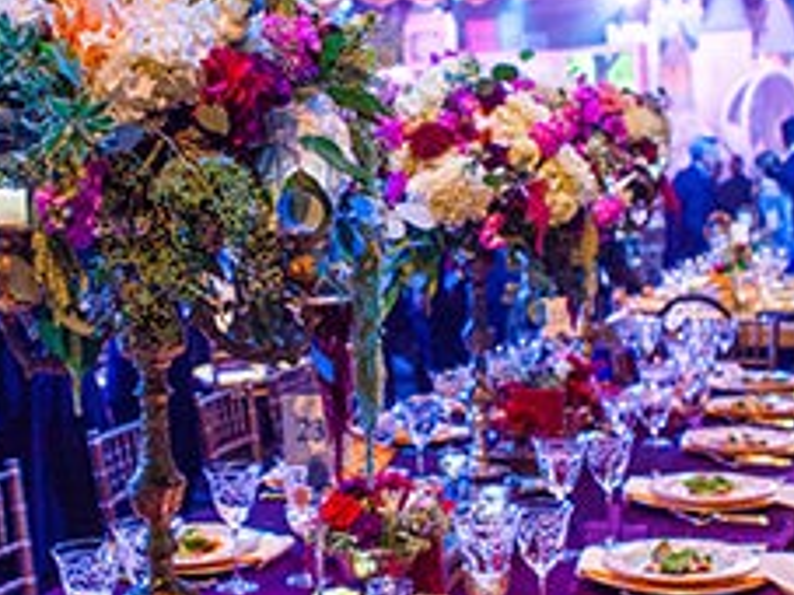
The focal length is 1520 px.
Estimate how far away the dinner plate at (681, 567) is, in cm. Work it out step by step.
Edge pixels: (600, 562), (761, 569)
True span ≈ 28.0 cm
Apparent span = √((761 − 600)² + (569 − 562)²) = 161 px
Depth = focal length × true span / apparent span = 1520 × 28.0 / 161 = 264.3 cm
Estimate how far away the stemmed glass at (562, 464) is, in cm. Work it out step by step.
Edge pixels: (562, 436), (562, 500)
True span ≈ 11.0 cm
Apparent span = 500 − 436 = 64 px
Depth = focal length × true span / apparent span = 1520 × 11.0 / 64 = 261.2 cm
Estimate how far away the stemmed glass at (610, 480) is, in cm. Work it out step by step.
Edge pixels: (608, 429), (608, 538)
True span ≈ 19.3 cm
Apparent span = 538 − 429 = 109 px
Depth = focal length × true span / apparent span = 1520 × 19.3 / 109 = 269.1 cm
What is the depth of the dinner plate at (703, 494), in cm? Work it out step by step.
Edge pixels: (624, 492), (780, 492)
True span ≈ 33.0 cm
Apparent span = 780 − 624 = 156 px
Depth = focal length × true span / apparent span = 1520 × 33.0 / 156 = 321.5 cm
